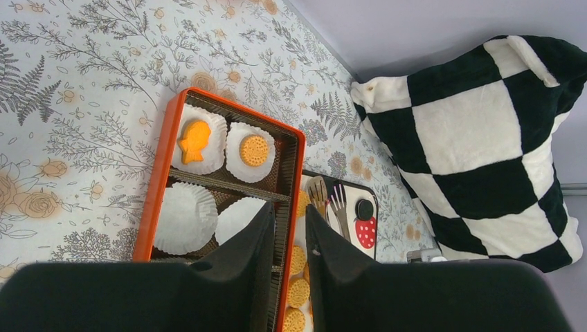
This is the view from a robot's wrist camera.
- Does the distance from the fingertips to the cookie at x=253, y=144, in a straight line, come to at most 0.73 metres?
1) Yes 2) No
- 1
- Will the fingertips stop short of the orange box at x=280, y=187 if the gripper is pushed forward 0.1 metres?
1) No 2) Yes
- 2
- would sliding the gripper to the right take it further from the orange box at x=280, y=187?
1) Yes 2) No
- 1
